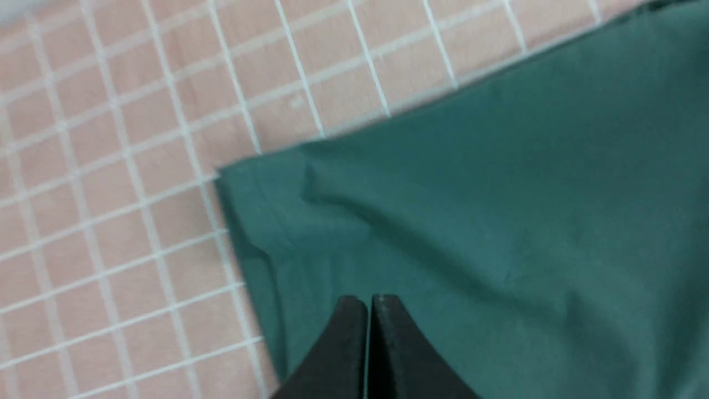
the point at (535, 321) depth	31 centimeters.
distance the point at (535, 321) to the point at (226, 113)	25 centimeters.
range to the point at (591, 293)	30 centimeters.
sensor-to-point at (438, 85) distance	33 centimeters.
